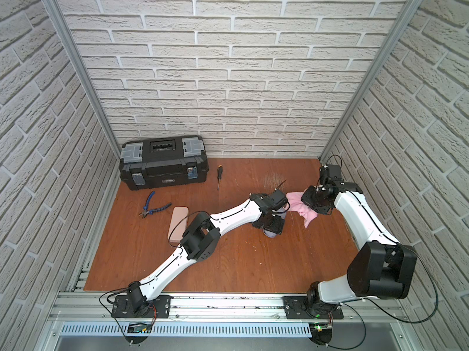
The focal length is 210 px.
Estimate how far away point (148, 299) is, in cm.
64.0
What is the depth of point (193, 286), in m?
0.804
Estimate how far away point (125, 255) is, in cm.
87.4
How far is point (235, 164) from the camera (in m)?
1.212
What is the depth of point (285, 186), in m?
1.109
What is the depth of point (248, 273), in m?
0.835
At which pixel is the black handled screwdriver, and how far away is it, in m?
(219, 172), 1.142 m
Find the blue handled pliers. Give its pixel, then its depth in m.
(146, 211), 0.984 m
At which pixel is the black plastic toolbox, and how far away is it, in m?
(181, 160), 0.974 m
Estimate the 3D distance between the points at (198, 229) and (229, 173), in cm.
58.6
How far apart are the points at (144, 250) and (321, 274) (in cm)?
71.9
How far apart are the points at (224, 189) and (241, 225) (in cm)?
44.1
